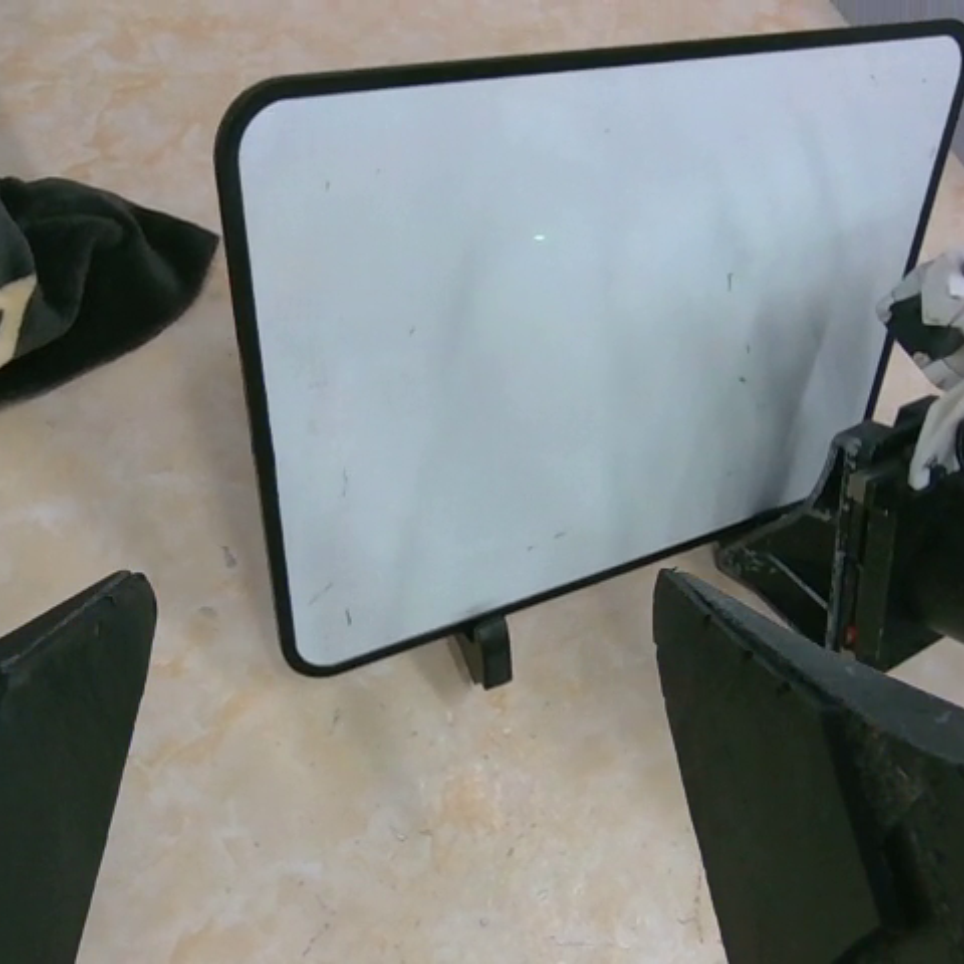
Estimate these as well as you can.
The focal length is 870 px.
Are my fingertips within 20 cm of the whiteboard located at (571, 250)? Yes.
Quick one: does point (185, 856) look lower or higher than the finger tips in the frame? Lower.
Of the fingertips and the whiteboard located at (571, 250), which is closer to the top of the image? The whiteboard located at (571, 250).
